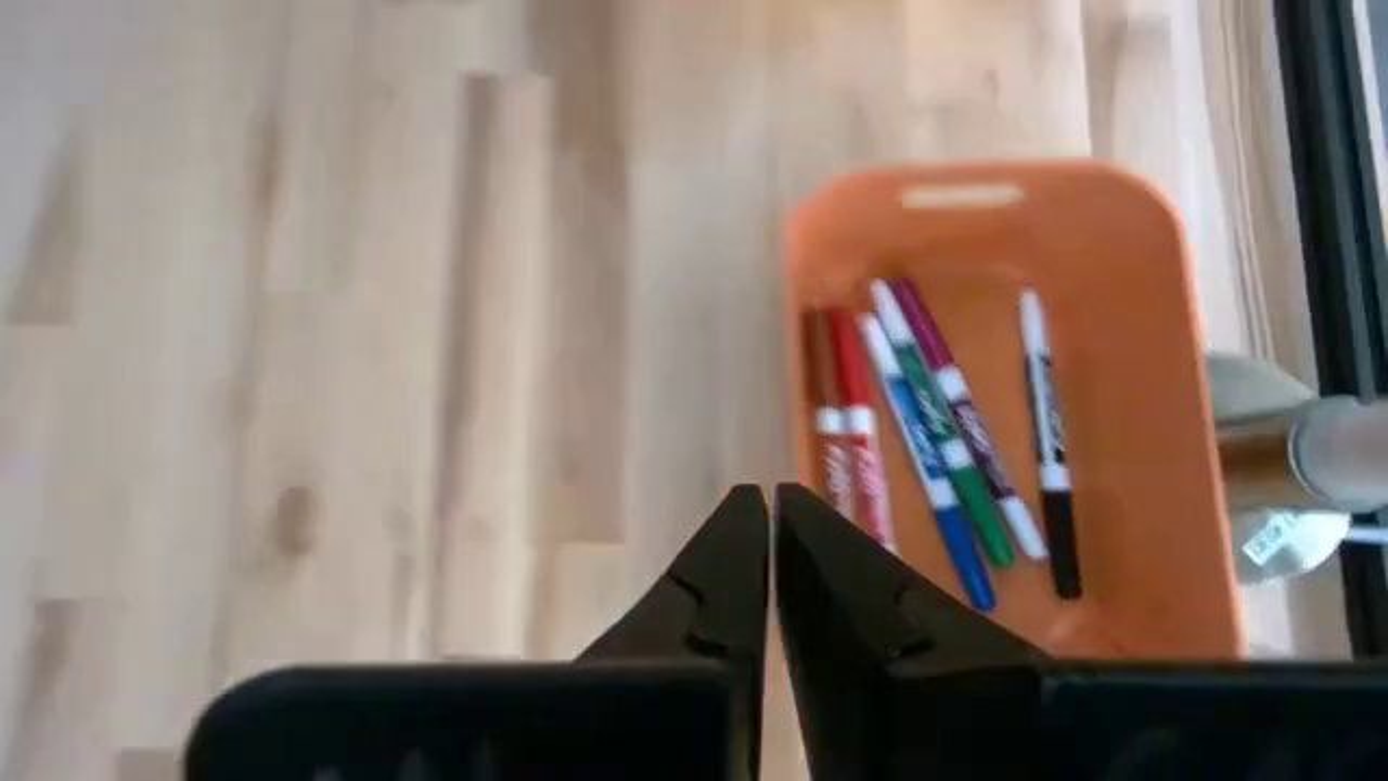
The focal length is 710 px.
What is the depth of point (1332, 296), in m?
0.319
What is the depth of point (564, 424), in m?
0.324
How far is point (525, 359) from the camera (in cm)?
32.9
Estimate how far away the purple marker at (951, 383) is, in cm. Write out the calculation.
Actual span ≈ 13.5 cm
Edge pixels: (900, 280), (1037, 558)
Span in pixels = sqrt((1037 - 900)^2 + (558 - 280)^2) = 310 px
Depth = focal length * actual span / span in pixels = 710 * 13.5 / 310 = 30.9 cm
